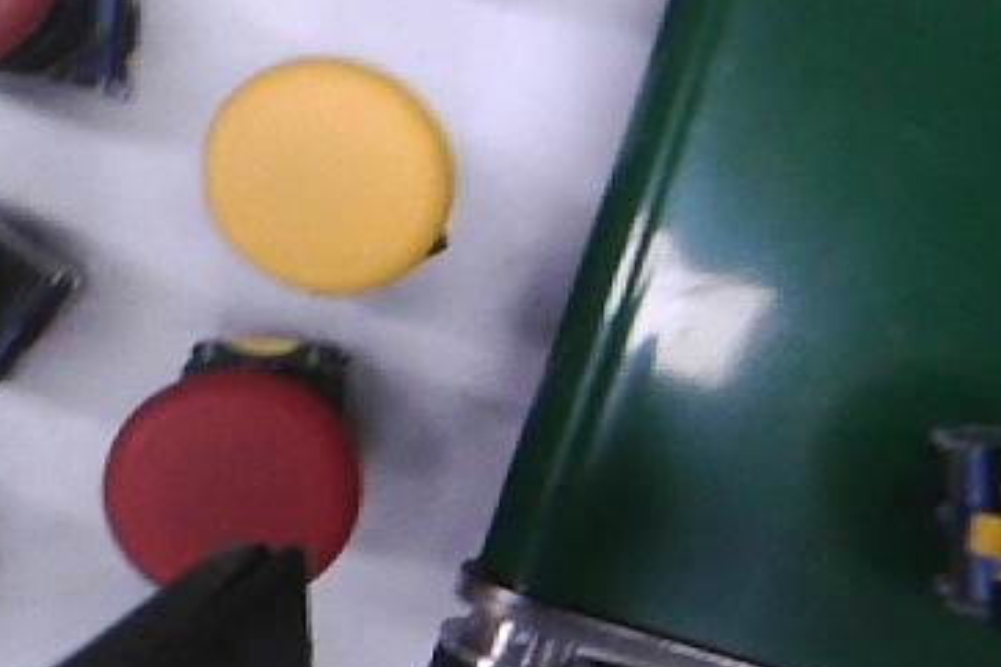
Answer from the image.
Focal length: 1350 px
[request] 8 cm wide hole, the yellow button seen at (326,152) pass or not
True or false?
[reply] true
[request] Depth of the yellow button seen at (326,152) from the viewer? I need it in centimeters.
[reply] 21.1
